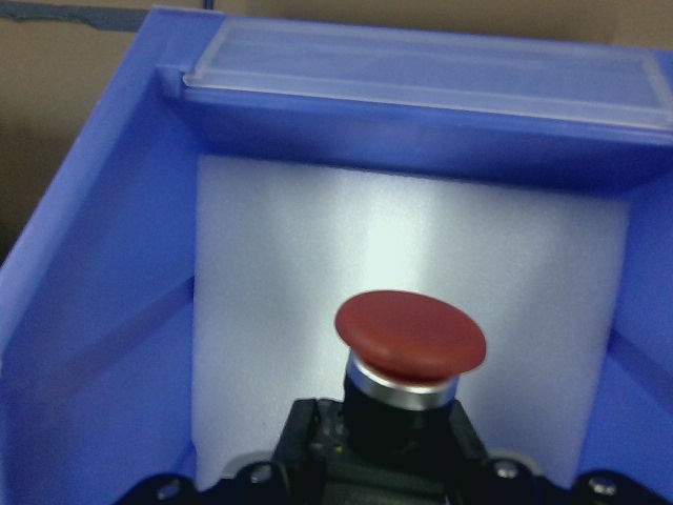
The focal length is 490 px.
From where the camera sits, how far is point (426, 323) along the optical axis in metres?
0.138

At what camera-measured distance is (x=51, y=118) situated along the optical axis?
0.777 ft

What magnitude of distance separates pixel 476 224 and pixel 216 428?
149mm

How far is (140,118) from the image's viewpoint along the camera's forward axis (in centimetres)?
15.1

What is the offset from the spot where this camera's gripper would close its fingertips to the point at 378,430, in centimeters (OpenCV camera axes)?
(-0.1, -1.0, -3.0)

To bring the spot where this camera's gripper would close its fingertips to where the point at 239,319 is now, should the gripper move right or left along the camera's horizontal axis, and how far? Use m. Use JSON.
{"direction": "left", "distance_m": 0.055}

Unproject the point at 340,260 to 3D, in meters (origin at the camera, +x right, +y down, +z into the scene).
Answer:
(0.001, 0.003, 0.205)

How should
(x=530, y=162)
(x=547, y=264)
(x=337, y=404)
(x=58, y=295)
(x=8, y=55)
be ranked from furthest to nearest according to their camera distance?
(x=8, y=55), (x=547, y=264), (x=530, y=162), (x=337, y=404), (x=58, y=295)

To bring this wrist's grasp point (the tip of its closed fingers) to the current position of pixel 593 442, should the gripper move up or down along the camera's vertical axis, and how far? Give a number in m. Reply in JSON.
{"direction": "down", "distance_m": 0.022}

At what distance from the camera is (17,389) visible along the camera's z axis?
11.3cm

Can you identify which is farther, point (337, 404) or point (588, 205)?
point (588, 205)

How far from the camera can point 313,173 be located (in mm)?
199

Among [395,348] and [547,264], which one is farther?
[547,264]

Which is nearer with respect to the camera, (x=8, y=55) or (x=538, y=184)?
(x=538, y=184)

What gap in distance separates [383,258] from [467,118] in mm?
70

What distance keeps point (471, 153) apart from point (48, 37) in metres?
0.203

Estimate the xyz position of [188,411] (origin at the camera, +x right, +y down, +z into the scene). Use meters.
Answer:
(-0.068, 0.073, 0.223)

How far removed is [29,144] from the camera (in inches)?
9.48

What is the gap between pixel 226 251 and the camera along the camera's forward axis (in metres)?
0.208

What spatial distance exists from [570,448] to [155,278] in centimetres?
18.6

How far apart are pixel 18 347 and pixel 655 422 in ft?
0.631

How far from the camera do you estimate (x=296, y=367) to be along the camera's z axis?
21.7cm

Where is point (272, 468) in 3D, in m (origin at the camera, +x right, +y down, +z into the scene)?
(-0.015, 0.050, 0.112)

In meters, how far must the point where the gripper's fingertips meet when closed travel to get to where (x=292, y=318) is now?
0.068

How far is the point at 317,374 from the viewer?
21.7 centimetres

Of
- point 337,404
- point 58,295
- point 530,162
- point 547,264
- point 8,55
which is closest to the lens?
point 58,295

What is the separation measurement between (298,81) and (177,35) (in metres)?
0.047
